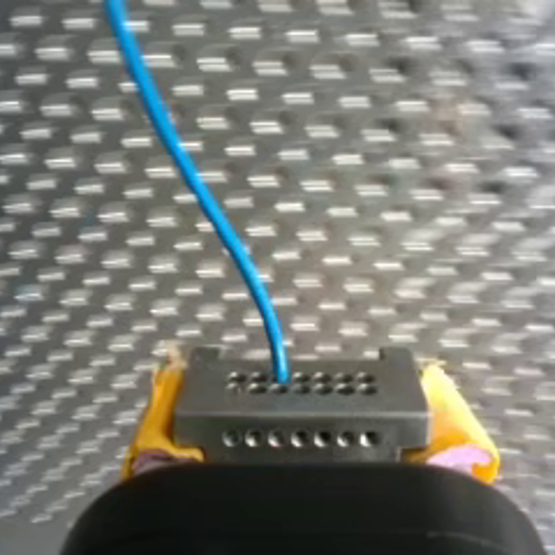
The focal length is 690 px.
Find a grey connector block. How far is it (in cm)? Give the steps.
Pixel: (350, 412)
Edges: (176, 404), (426, 404)
Size in pixels = 426 − 176 = 250 px
Physical size ≈ 4.3 cm
Depth = focal length × physical size / size in pixels = 690 × 4.3 / 250 = 11.9 cm
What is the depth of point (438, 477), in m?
0.086
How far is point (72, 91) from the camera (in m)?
0.258
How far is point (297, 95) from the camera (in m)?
0.245
